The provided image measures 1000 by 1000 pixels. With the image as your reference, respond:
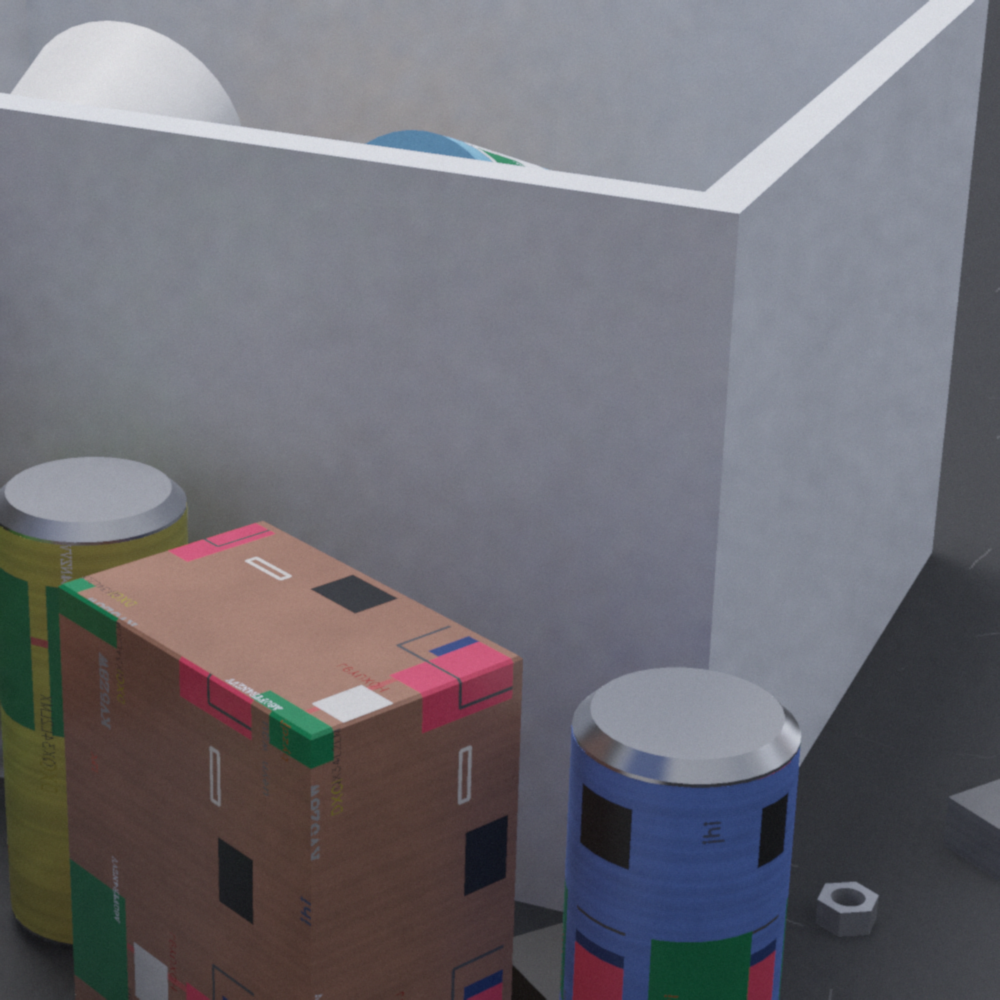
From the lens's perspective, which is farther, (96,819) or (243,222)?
(243,222)

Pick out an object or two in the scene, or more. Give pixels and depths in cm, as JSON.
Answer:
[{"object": "nut", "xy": [847, 909], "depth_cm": 77.0}]

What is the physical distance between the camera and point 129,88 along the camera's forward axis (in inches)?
34.85

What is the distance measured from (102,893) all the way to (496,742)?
115 mm

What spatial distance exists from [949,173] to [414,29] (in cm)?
21.8

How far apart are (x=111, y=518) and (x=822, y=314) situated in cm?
22.3

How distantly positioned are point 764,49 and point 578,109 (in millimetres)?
77

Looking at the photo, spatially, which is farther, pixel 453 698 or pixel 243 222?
pixel 243 222

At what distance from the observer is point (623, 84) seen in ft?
3.238

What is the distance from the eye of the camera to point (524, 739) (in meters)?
0.764

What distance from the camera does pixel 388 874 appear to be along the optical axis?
59.2 centimetres

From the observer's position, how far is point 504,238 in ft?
2.322

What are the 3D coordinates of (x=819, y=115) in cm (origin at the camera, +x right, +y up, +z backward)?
(9.3, 11.2, -77.0)

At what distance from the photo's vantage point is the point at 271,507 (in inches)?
30.21

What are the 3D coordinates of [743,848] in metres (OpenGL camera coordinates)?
(0.055, -0.079, -0.600)

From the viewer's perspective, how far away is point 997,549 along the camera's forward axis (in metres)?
1.028

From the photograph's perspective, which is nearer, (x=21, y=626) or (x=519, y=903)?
(x=21, y=626)

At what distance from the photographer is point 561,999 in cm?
63.9
